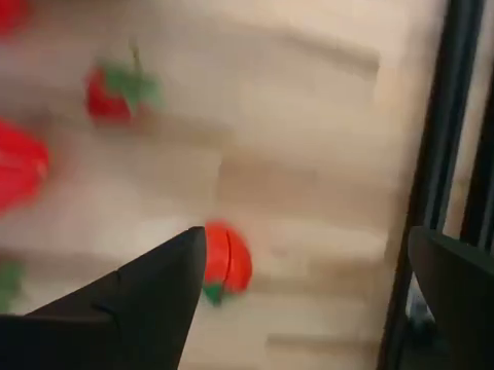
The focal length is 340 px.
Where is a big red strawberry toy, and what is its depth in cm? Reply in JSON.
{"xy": [124, 90], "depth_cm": 18.8}
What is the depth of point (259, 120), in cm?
23.6
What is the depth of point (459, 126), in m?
0.255
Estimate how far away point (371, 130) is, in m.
0.256
